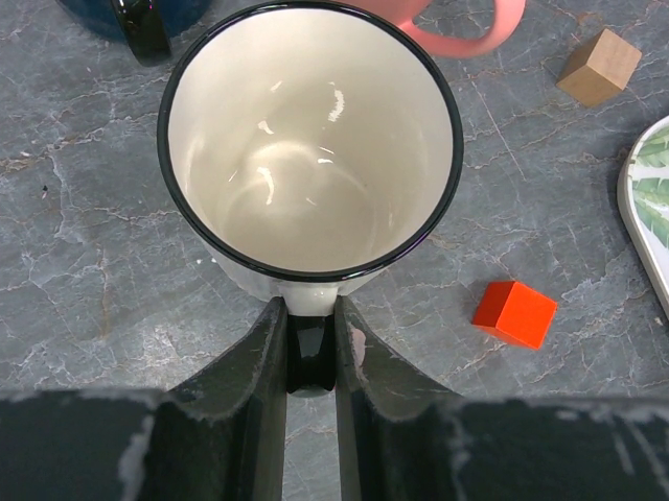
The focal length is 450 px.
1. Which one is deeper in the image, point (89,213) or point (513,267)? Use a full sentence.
Of point (513,267) and point (89,213), the more remote from the camera is point (513,267).
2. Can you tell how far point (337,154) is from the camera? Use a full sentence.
The estimated depth of point (337,154) from the camera is 17.3 cm.
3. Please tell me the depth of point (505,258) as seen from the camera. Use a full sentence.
The camera is separated from point (505,258) by 24.5 cm.
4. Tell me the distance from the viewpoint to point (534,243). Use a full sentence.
Seen from the camera, point (534,243) lies at a depth of 24.8 cm.
